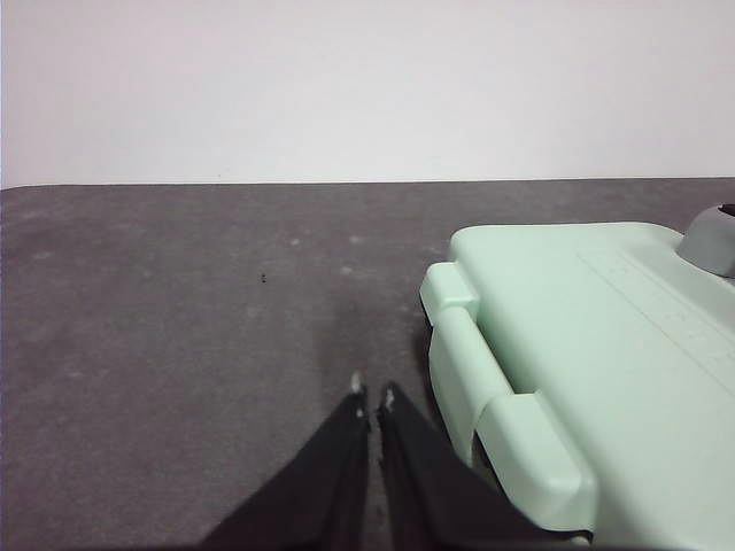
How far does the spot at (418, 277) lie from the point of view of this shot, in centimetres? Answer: The depth is 47.8 centimetres.
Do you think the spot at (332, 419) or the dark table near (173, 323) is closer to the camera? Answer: Closer: the spot at (332, 419)
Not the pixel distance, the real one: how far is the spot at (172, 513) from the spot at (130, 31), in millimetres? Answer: Looks like 557 millimetres.
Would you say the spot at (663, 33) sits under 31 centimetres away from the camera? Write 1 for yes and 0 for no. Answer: 0
